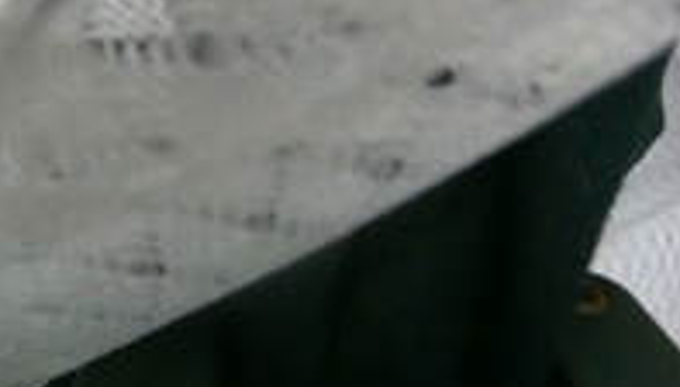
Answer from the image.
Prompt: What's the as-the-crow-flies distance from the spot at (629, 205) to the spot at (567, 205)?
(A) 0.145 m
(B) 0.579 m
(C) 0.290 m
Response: (A) 0.145 m

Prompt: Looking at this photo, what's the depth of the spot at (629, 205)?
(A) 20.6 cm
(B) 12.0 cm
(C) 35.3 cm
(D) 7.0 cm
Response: (A) 20.6 cm

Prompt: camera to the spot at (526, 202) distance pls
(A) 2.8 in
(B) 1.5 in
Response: (A) 2.8 in

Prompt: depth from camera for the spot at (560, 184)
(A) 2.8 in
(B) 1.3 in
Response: (A) 2.8 in

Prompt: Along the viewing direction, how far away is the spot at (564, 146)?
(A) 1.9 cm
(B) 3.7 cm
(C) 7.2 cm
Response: (C) 7.2 cm

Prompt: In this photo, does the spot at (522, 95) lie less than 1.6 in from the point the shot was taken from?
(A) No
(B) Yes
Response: (A) No

